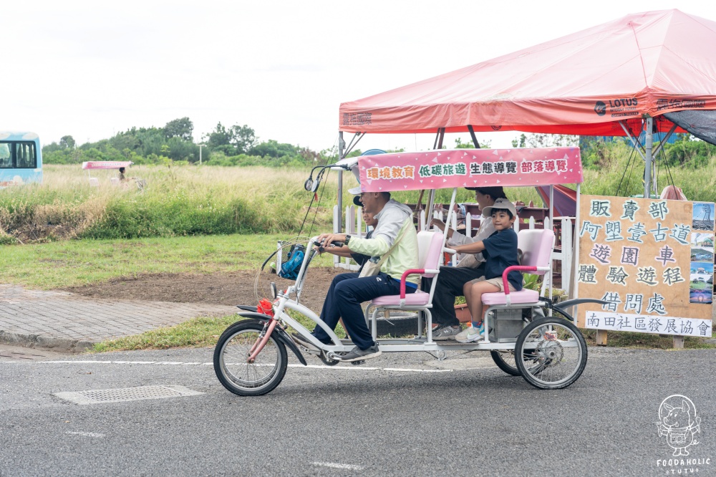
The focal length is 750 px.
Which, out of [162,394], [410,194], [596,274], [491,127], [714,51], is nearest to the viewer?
[162,394]

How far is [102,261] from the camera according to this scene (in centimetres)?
1486

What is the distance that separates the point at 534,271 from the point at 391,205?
1.33m

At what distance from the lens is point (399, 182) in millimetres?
6168

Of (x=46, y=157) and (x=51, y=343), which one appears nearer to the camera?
(x=51, y=343)

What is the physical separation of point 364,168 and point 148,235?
14.6 metres

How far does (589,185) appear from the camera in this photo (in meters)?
20.4

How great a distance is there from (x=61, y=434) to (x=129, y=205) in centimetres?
1564

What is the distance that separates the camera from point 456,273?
6.60 metres

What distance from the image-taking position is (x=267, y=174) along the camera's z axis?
29.1 meters

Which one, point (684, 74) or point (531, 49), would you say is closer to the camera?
point (684, 74)

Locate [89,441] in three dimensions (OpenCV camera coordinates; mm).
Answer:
(-1734, 1313, 4828)

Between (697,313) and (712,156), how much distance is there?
62.3ft

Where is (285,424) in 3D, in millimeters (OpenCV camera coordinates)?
(-507, 1296, 5207)

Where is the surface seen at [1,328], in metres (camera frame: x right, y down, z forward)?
(-4.28, 1.08, 8.96)

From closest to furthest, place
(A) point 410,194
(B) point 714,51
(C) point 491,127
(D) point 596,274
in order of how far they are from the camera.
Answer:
1. (D) point 596,274
2. (B) point 714,51
3. (C) point 491,127
4. (A) point 410,194

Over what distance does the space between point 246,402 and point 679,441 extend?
3081 mm

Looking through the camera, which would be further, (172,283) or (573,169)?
(172,283)

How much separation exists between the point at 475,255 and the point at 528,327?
0.89 m

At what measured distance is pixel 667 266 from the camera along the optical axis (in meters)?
7.89

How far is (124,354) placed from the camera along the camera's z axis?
310 inches

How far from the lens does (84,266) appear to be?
14.2 meters

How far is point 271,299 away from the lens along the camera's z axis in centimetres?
1034
